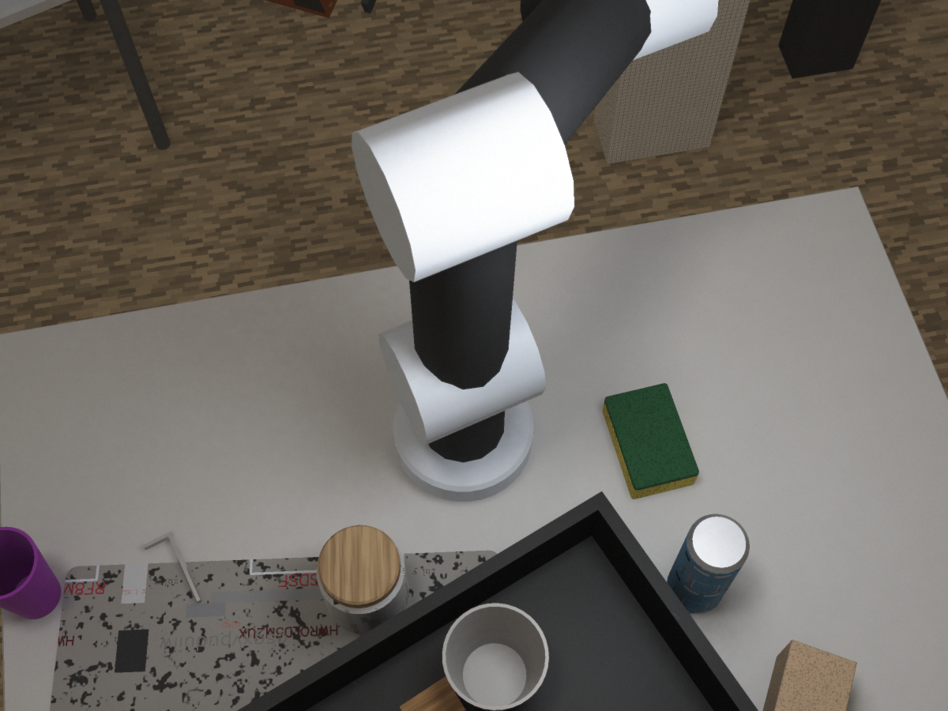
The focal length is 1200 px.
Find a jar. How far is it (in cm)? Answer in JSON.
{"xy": [362, 578], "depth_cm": 104.5}
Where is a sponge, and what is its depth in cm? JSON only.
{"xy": [649, 441], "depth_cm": 117.5}
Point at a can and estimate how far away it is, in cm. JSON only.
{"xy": [709, 562], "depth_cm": 101.3}
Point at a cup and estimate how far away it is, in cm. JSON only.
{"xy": [17, 569], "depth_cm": 112.8}
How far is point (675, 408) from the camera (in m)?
1.192
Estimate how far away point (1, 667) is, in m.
1.876
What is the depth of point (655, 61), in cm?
206.6
